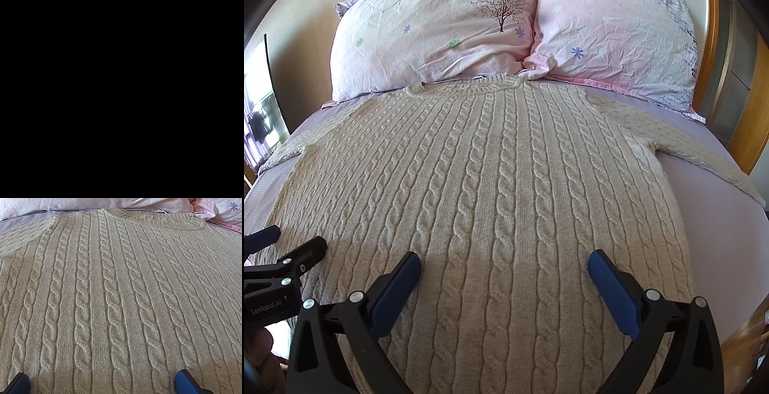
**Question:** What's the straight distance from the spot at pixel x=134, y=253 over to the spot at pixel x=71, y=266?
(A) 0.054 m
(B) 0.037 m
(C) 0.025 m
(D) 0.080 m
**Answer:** (D)

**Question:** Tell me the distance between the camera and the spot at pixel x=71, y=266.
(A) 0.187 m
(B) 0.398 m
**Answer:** (A)

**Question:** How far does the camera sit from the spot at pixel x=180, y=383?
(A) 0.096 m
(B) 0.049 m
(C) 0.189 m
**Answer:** (A)

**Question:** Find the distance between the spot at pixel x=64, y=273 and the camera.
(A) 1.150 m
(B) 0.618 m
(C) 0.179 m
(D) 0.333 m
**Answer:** (C)

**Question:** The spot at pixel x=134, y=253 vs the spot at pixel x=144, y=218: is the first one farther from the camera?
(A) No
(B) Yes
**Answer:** (A)

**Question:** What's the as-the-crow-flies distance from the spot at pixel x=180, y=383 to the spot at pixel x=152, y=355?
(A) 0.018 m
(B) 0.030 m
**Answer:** (B)

